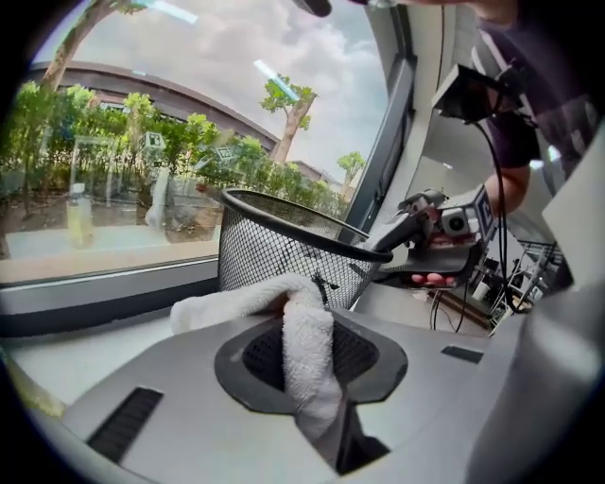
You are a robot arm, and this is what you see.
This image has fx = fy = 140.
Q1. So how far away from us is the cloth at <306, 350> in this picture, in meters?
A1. It's 0.077 m away.

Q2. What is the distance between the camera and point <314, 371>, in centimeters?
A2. Depth: 7.2 cm.

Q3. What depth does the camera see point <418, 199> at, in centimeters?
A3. 17.1 cm.

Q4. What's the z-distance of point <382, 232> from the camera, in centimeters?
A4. Around 17.2 cm.

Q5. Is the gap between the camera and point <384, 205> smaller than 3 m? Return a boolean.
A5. True

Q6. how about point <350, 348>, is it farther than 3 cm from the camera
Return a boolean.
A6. True

